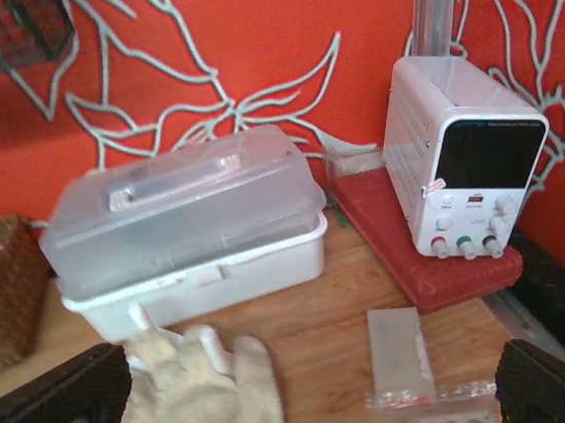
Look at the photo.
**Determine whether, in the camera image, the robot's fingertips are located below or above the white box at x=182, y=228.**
The robot's fingertips appear below the white box at x=182, y=228 in the camera image.

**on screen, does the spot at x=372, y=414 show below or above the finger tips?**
In the image, the spot at x=372, y=414 is below the finger tips.

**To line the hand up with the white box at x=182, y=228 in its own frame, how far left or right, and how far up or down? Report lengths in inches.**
Shift 4.8 inches to the left and 3.7 inches down.

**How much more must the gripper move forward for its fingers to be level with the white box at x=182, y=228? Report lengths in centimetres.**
Around 24.8 centimetres to go.

